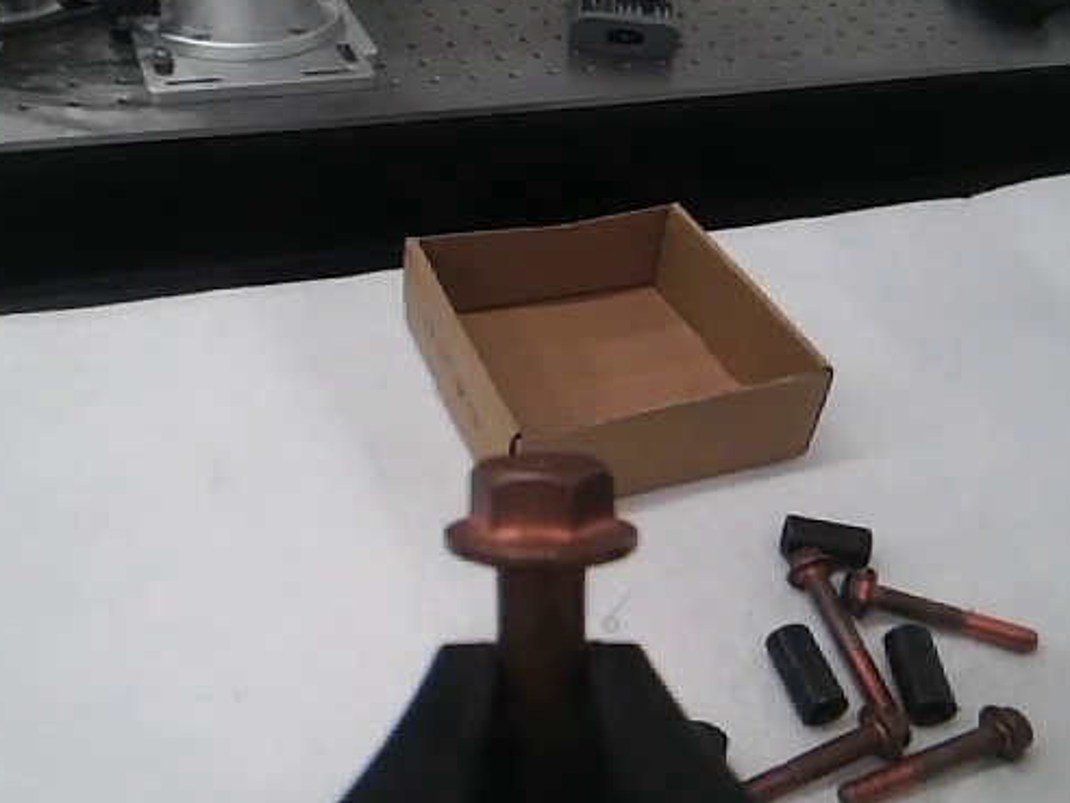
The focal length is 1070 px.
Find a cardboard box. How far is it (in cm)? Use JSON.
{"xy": [610, 340], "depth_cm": 53.5}
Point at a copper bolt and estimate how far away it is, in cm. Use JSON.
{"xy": [1001, 736], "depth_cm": 37.2}
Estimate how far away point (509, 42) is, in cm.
66.4
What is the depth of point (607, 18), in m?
0.65
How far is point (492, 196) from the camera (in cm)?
63.0
